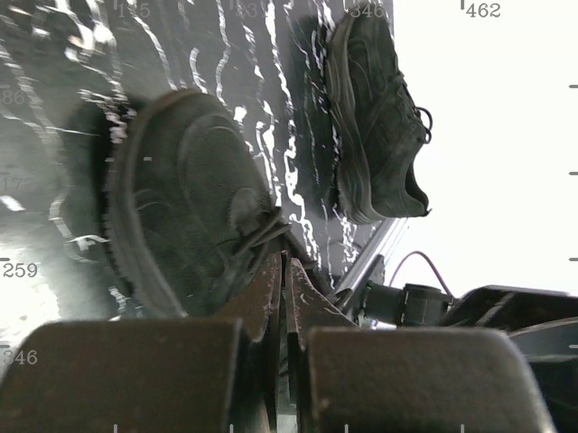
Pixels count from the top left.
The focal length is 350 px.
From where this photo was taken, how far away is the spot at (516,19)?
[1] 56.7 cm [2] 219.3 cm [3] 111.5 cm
1
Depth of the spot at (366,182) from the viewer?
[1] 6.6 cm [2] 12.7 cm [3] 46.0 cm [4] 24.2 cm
3
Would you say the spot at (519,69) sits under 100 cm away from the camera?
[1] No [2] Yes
2
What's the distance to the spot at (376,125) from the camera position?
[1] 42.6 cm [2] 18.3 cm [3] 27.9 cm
1
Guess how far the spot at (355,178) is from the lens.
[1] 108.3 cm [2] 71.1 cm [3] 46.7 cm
3
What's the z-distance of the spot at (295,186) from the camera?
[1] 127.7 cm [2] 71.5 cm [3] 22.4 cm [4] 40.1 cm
4
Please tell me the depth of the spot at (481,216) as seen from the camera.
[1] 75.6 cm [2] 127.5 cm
1
